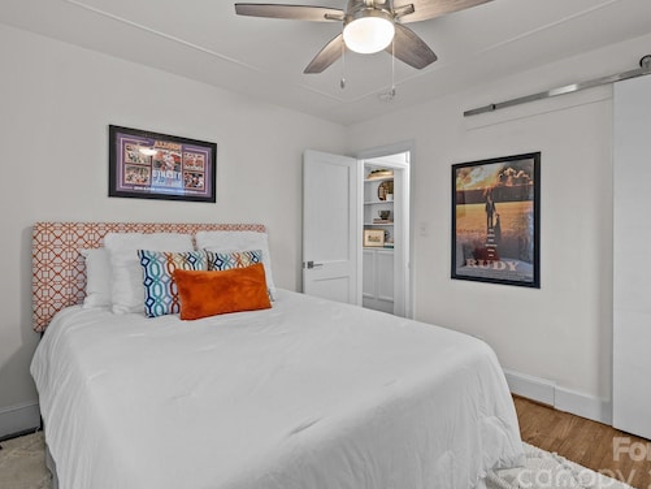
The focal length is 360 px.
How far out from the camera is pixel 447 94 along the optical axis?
3.26 meters

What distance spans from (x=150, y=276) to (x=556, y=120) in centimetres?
303

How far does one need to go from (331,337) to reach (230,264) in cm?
106

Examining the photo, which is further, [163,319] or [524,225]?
[524,225]

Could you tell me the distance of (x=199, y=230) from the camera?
9.96 feet

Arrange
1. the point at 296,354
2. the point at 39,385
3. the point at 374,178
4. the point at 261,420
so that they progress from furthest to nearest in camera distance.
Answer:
the point at 374,178 → the point at 39,385 → the point at 296,354 → the point at 261,420

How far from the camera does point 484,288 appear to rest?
10.2ft

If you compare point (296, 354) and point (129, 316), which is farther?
point (129, 316)

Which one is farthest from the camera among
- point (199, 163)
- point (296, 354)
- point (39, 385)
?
point (199, 163)

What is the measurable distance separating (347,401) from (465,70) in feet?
8.75

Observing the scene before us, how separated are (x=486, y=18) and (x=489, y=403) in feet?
6.88

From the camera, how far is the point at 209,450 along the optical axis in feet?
2.98

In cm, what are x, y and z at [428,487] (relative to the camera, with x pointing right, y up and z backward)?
(37, -86, -131)

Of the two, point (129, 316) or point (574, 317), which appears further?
point (574, 317)

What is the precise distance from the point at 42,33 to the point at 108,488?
274 centimetres

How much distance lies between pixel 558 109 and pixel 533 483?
2423 millimetres

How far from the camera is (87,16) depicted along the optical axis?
2120 mm

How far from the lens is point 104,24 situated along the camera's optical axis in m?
2.20

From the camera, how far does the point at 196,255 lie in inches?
97.5

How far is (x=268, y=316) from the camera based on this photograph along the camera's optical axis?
2220 millimetres

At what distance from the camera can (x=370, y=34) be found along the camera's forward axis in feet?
5.29

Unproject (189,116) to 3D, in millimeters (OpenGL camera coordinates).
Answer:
(-1133, 1066, -3014)

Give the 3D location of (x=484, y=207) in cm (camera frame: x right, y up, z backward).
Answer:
(134, 32, -304)
